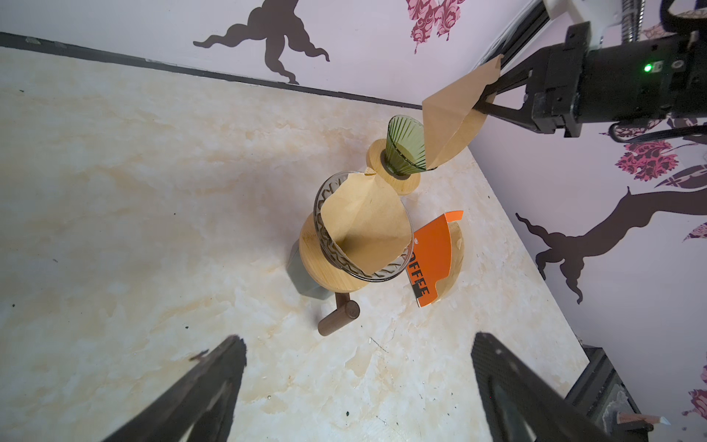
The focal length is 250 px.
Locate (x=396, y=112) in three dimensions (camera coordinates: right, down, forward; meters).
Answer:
(0.103, -0.244, 0.662)

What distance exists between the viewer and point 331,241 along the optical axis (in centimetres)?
21.1

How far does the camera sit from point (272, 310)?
0.32m

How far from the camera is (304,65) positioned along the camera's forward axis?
53.5 cm

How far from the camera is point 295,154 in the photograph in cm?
44.6

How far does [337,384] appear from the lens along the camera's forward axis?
1.028 ft

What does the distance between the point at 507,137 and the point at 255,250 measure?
2.466 ft

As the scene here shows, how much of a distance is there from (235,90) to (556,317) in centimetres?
83.4

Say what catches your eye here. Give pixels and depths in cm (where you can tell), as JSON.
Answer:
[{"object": "glass dripper", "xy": [325, 234]}, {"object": "brown coffee filter", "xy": [451, 122], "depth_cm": 29.7}]

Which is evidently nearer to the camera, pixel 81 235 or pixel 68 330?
pixel 68 330

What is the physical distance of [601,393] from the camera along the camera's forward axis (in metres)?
0.53

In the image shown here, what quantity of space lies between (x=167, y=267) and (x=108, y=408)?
12.4cm

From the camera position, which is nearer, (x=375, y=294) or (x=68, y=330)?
(x=68, y=330)

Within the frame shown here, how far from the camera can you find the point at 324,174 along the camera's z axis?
45.7 cm

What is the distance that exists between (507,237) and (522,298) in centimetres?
14.5

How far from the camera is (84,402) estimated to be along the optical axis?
21.7 centimetres

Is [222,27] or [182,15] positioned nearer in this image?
[182,15]

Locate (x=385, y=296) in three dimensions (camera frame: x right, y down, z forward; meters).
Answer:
(0.045, 0.131, 0.400)
